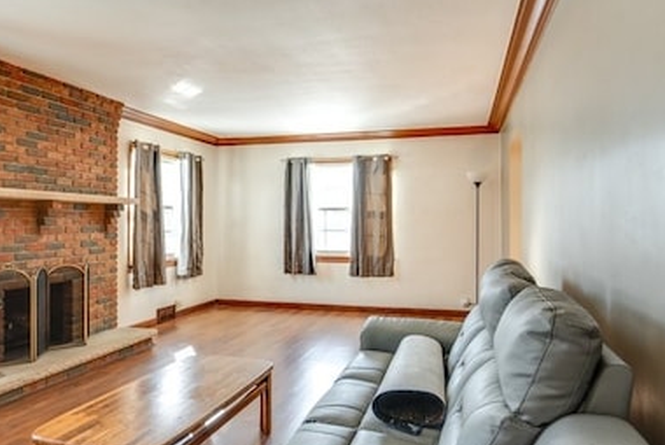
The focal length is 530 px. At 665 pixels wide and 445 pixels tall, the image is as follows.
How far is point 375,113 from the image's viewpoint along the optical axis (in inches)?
230

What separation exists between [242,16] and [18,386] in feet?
9.43

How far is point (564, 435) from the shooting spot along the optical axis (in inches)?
47.7

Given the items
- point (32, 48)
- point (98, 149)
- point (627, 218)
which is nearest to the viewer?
point (627, 218)

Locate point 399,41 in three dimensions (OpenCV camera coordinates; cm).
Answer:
(43, -119, 352)

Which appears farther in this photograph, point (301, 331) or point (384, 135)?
point (384, 135)

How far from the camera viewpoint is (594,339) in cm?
133

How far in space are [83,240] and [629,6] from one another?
4.62 m

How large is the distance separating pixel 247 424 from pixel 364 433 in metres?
1.40

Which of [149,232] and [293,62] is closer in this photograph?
[293,62]

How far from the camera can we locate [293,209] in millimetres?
7244

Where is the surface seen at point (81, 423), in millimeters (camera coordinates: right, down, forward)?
(-1042, 827, 2159)

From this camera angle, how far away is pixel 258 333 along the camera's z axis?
5.81 metres

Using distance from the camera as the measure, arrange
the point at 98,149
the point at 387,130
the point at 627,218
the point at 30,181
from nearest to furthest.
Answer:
the point at 627,218 → the point at 30,181 → the point at 98,149 → the point at 387,130

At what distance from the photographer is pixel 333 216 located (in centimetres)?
743

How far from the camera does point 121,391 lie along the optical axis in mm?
2565

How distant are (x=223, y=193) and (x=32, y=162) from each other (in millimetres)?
3564

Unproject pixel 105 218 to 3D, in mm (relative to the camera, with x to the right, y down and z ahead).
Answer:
(-2244, -46, 5136)

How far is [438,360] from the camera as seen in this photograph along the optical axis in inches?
104

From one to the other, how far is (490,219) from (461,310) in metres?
1.21

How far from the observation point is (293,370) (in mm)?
4437

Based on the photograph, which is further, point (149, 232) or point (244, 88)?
point (149, 232)

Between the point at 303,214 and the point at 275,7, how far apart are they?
4434 millimetres
